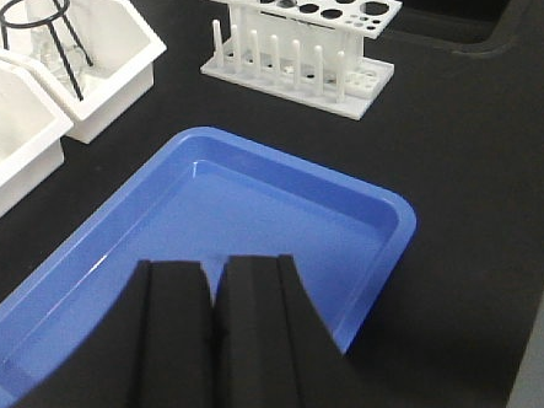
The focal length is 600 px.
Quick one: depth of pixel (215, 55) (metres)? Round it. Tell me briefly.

The estimated depth of pixel (215, 55) from the camera is 0.74 metres.

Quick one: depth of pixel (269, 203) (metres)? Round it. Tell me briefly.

The estimated depth of pixel (269, 203) from the camera is 0.60 metres.

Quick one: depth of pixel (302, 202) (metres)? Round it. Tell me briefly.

The estimated depth of pixel (302, 202) from the camera is 0.59 metres.

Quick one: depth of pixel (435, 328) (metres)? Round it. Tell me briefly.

The estimated depth of pixel (435, 328) from the camera is 0.50 metres.

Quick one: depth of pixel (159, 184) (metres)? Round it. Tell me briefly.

The estimated depth of pixel (159, 184) from the camera is 0.60 metres.

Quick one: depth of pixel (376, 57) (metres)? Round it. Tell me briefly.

The estimated depth of pixel (376, 57) from the camera is 0.76 metres.

